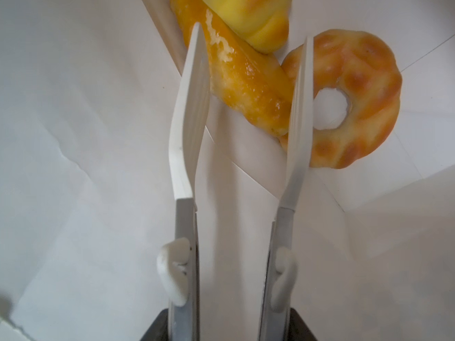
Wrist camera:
Query: find the forward offset of the ridged pale-yellow pastry near (256,16) from the fingertips along the gripper's pointing direction
Measure in cm. Don't use digits.
Result: Eleven centimetres.
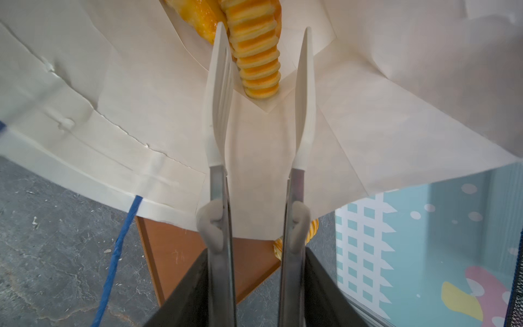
Query: find the forward offset of the ridged pale-yellow pastry near (253,16) from the fingertips along the gripper's pointing direction
Measure in cm. Don't use digits.
Result: Twenty-one centimetres.
